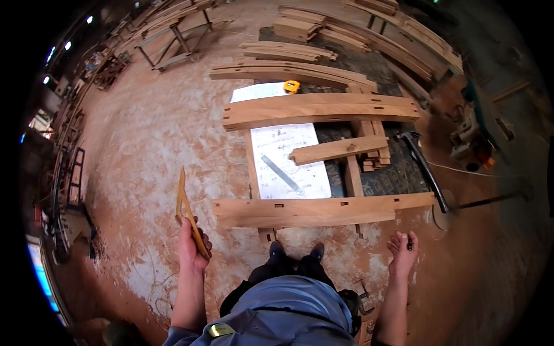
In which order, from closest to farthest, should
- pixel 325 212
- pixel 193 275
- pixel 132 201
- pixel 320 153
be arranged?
pixel 193 275
pixel 325 212
pixel 320 153
pixel 132 201

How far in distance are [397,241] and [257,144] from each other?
534 mm

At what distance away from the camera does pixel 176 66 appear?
5.617 ft

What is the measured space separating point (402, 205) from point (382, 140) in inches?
8.77

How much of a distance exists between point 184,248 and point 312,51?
38.57 inches

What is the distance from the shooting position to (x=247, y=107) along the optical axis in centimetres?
53.6

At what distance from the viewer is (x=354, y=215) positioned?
1.554 feet

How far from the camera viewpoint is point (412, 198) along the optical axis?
0.48 metres

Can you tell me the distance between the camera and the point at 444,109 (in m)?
1.37

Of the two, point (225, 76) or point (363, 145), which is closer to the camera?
point (363, 145)

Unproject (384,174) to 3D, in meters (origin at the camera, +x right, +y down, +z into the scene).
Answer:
(0.366, -0.010, 0.628)

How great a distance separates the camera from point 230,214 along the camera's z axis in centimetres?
45.7

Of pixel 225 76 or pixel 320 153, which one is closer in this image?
pixel 320 153

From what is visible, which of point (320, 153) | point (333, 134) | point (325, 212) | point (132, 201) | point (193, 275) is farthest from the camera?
point (132, 201)

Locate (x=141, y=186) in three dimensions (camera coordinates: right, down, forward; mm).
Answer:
(-1513, 92, 1311)

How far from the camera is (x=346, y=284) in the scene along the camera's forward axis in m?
1.11

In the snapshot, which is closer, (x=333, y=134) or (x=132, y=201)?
(x=333, y=134)

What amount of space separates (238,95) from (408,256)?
86.0cm

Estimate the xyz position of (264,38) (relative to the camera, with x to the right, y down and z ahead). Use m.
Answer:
(-0.155, -0.811, 0.794)

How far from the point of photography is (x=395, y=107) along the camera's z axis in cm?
54.8

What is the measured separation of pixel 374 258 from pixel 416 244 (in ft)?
3.15

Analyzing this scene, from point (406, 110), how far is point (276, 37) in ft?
2.68

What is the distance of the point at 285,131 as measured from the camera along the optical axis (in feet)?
1.86
